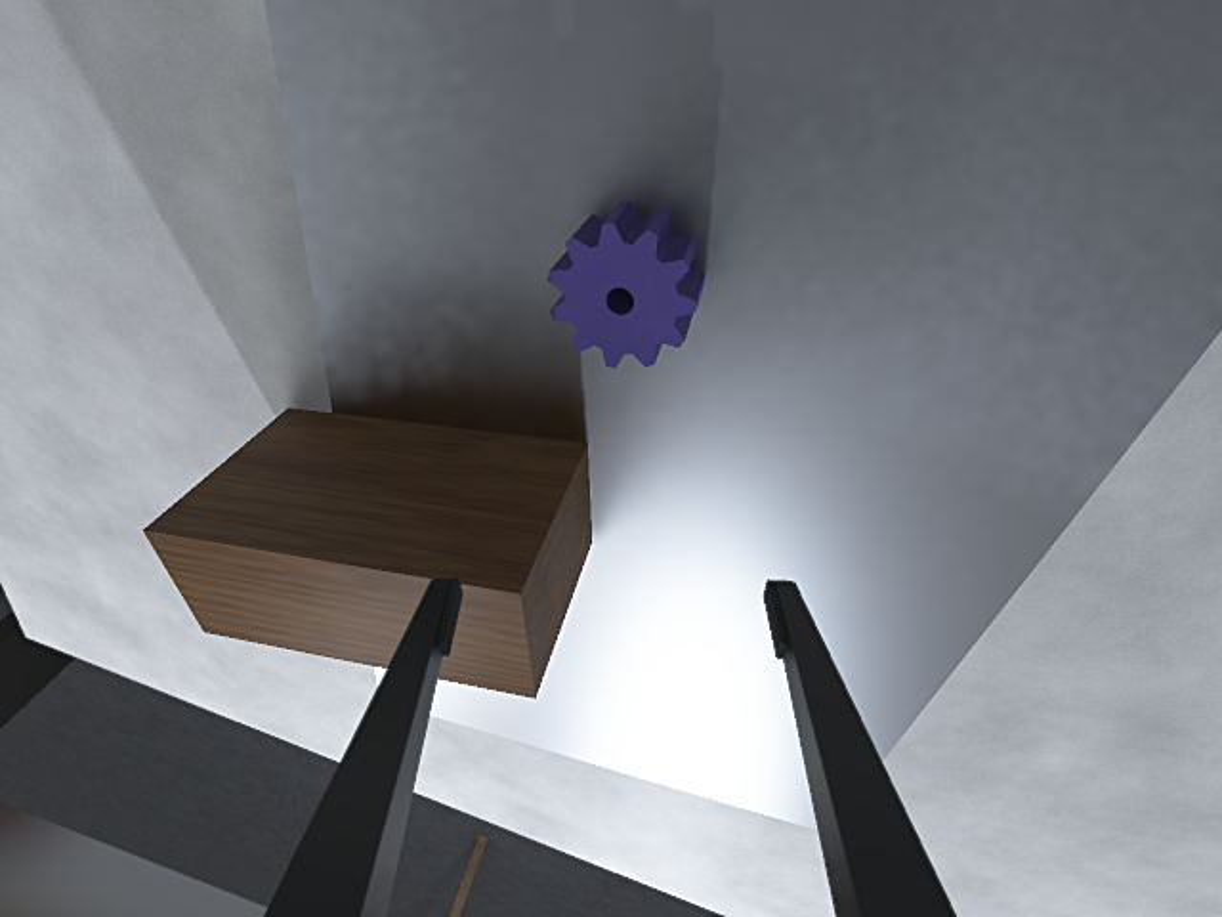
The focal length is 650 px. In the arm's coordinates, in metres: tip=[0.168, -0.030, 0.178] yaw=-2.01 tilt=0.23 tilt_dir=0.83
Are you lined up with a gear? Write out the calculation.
Gear: pixel (634, 272)
Spot straight below the gripper: (674, 382)
Gap right in the picture ≈ -0.011 m
Gap up in the picture ≈ 0.047 m
Picture right, in the arm's axes = (cos(yaw), sin(yaw)) = (cos(-2.01), sin(-2.01)) = (-0.425, -0.905)
Picture up, in the arm's axes = (-sin(yaw), cos(yaw)) = (0.905, -0.425)
Move = gap right * picture right + gap up * picture up = -0.011 * (-0.425, -0.905) + 0.047 * (0.905, -0.425) = (0.047, -0.010) m
Goal = tip + move = (0.168, -0.030) + (0.047, -0.010) = (0.215, -0.040) m
Distance to move = sqrt(0.047^2 + (-0.010)^2) = 0.048 m
Lined up (within 0.02 m)? 0.048 >= 0.02, so no
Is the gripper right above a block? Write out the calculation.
Block: pixel (375, 533)
Spot straight below the gripper: (674, 382)
Gap right in the picture ≈ -0.086 m
Gap up in the picture ≈ -0.031 m
Picture right, in the arm's axes = (cos(yaw), sin(yaw)) = (cos(-2.01), sin(-2.01)) = (-0.425, -0.905)
Picture up, in the arm's axes = (-sin(yaw), cos(yaw)) = (0.905, -0.425)
Move = gap right * picture right + gap up * picture up = -0.086 * (-0.425, -0.905) + (-0.031) * (0.905, -0.425) = (0.008, 0.091) m
Goal = tip + move = (0.168, -0.030) + (0.008, 0.091) = (0.176, 0.061) m
Distance to move = sqrt(0.008^2 + 0.091^2) = 0.091 m
Lined up (within 0.02 m)? 0.091 >= 0.02, so no
